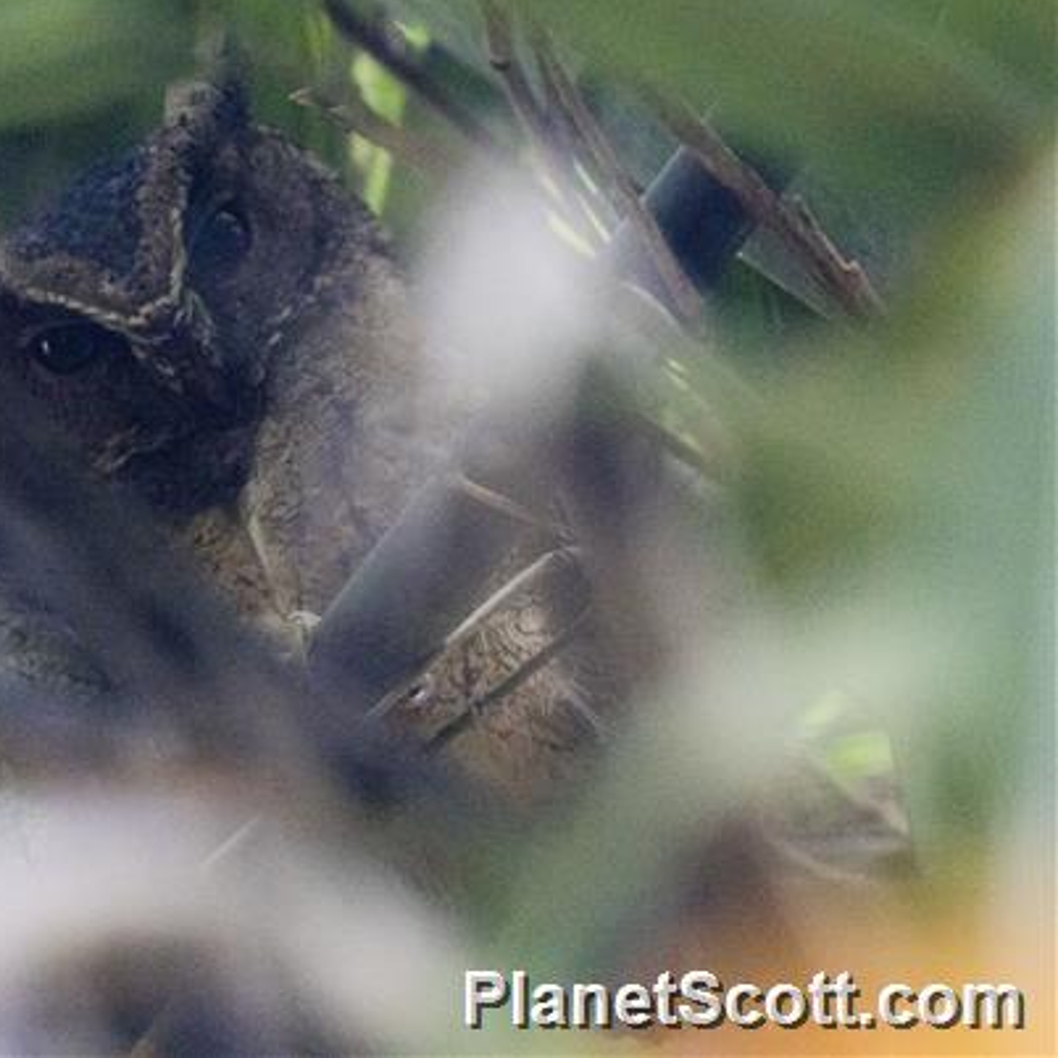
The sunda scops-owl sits 671 mm from the camera.
